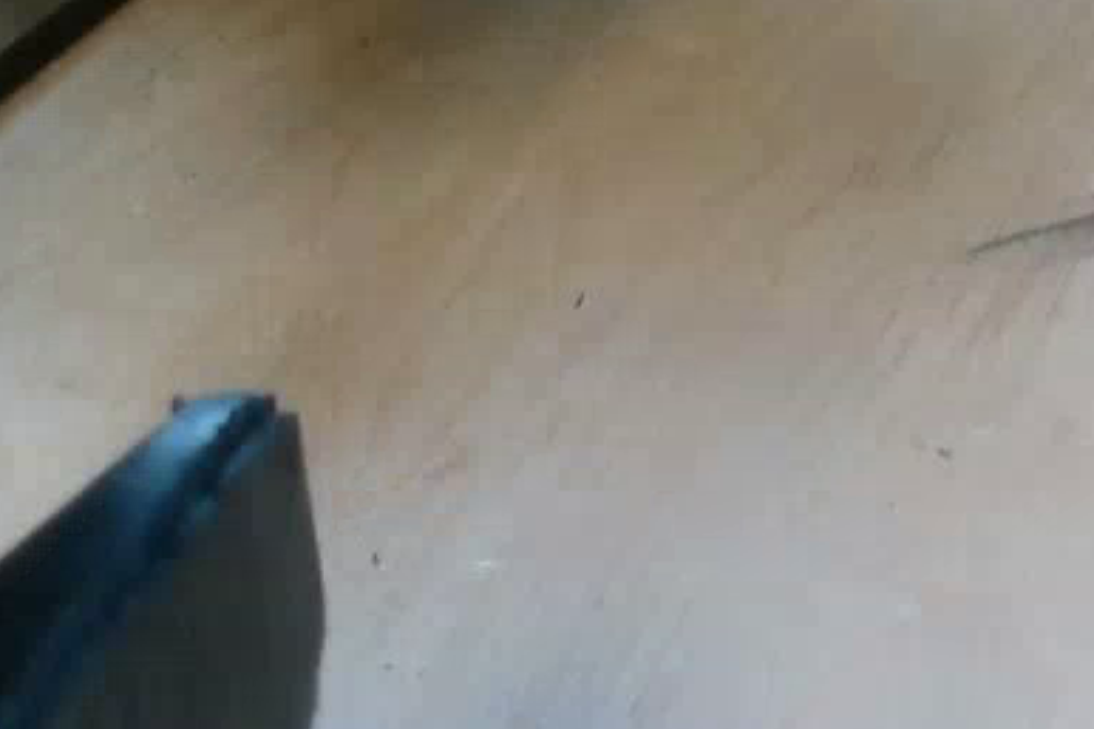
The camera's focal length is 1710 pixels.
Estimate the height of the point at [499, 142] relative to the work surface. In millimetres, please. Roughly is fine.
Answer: Approximately 0mm.
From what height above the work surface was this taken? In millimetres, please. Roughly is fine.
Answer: Approximately 255mm.
